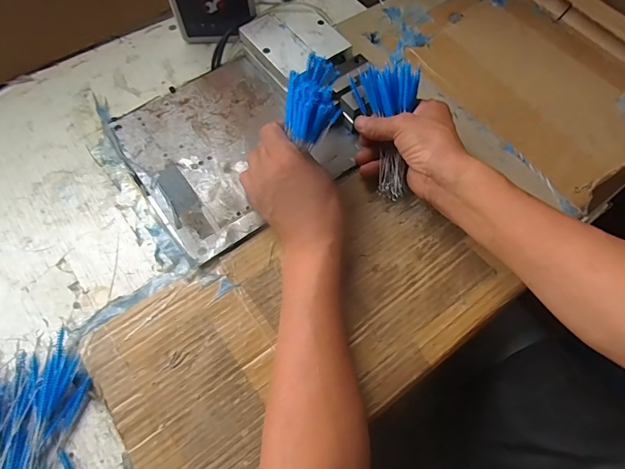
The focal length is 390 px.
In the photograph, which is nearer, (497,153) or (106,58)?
(497,153)

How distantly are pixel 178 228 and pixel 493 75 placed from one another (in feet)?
1.463

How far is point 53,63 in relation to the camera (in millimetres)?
545

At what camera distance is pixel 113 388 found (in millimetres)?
354

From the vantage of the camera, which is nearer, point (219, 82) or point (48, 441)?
point (48, 441)

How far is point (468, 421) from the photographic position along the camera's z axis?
1.383ft

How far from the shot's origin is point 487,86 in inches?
20.11

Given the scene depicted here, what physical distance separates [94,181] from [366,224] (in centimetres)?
31.8

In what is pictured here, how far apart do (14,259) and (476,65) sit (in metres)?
0.606

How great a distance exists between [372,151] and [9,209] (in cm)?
41.3

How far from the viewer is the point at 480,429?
417 mm

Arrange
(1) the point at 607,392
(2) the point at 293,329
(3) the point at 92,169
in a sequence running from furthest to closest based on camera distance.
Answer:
(3) the point at 92,169, (1) the point at 607,392, (2) the point at 293,329

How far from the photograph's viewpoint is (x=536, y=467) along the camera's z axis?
1.289 feet

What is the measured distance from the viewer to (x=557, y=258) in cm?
31.0

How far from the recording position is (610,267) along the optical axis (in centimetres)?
29.1

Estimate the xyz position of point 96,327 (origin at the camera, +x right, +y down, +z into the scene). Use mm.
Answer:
(-209, 90, 378)

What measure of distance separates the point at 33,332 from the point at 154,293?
0.118 metres

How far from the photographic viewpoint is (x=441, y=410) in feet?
1.407

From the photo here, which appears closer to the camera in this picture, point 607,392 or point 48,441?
point 48,441

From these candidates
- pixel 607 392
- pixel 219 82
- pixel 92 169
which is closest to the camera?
pixel 607 392

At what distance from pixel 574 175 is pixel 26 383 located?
0.609 meters

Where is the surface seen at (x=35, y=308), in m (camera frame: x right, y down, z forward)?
(-0.277, 0.074, 0.391)

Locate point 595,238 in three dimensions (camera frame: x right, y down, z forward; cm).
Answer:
(22.2, 0.3, 30.7)
